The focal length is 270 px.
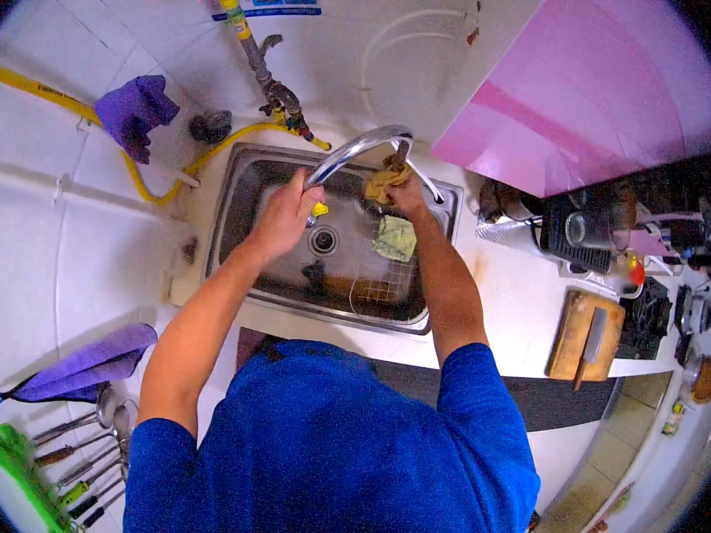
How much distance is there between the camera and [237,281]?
0.34 m

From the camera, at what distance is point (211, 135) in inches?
25.74

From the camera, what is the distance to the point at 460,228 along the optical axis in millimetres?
728

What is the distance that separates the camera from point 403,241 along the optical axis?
0.81 meters

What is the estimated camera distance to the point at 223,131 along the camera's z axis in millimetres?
658

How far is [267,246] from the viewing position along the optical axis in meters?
0.36

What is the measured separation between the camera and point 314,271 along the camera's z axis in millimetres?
911

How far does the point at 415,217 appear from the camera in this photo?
0.56 m

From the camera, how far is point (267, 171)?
0.76 meters
